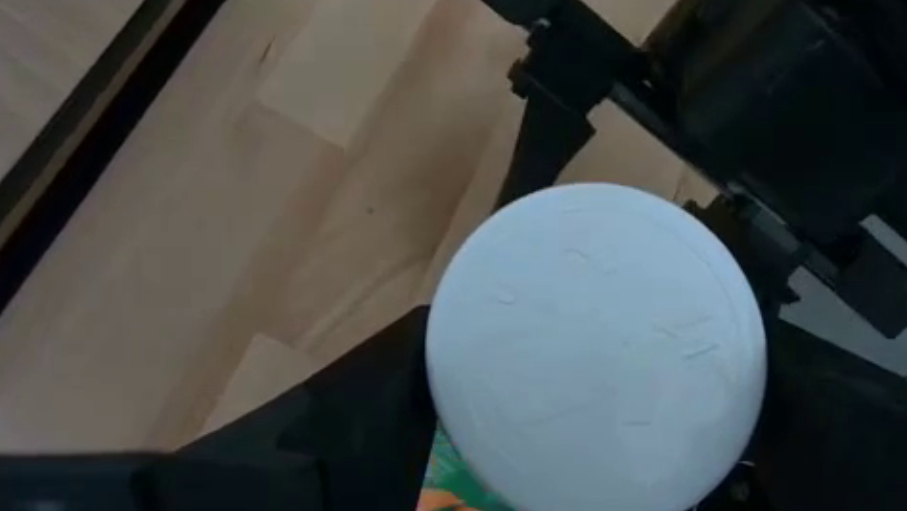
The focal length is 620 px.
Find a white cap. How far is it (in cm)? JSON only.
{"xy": [596, 356], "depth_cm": 8.6}
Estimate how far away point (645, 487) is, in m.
0.08
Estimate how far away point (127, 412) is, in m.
0.21
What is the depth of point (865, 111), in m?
0.12
